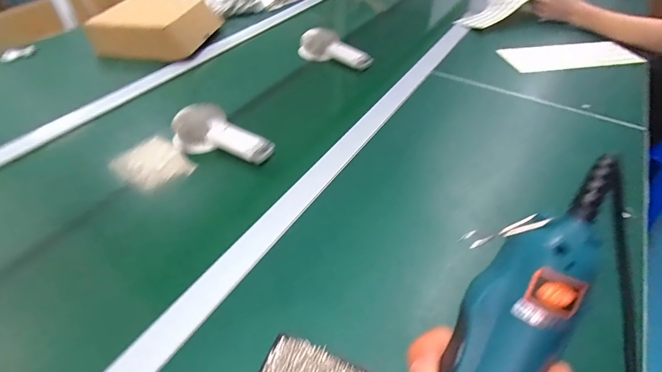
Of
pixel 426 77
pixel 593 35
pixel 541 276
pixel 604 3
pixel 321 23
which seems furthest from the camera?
pixel 604 3

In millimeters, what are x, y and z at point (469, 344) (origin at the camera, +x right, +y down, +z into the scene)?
(65, 74, 176)

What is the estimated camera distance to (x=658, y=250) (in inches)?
49.83

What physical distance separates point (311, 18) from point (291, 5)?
121mm

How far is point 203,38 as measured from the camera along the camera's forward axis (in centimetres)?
87.3

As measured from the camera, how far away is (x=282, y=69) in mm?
1113

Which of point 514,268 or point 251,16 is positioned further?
point 251,16

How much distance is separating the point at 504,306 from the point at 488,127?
688 millimetres

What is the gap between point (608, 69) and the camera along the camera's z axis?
0.781 metres

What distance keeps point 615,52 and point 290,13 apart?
824 mm

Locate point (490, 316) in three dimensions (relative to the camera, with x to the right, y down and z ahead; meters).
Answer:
(0.072, 0.059, 0.170)

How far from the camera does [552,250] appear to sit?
157 millimetres

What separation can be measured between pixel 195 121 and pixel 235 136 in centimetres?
7.4

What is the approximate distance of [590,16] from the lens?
0.955 m

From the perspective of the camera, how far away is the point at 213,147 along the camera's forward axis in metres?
0.607

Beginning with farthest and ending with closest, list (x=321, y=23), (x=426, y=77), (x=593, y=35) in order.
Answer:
(x=321, y=23)
(x=593, y=35)
(x=426, y=77)

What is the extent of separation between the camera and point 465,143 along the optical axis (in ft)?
2.662

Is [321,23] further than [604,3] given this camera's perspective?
No

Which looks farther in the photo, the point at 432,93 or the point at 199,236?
the point at 432,93

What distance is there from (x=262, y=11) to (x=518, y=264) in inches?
41.05

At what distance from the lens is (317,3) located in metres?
1.178

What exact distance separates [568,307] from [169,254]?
459mm

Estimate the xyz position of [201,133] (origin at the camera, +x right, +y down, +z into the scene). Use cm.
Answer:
(-20.9, -8.5, 60.8)
